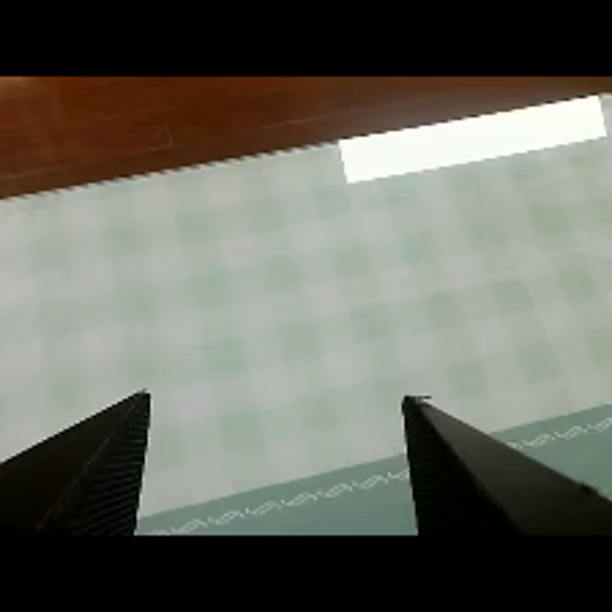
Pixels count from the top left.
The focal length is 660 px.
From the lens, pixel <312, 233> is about 71.4 cm away.
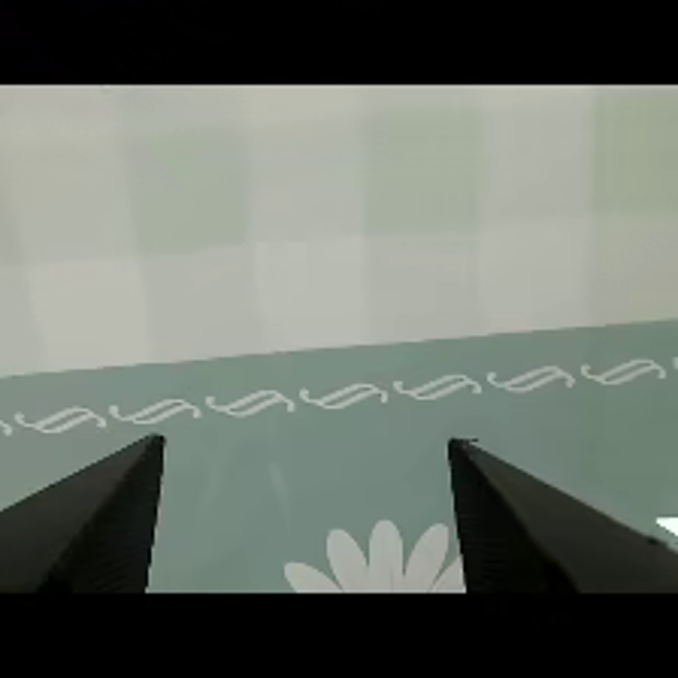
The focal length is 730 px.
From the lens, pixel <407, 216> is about 25.1 cm away.
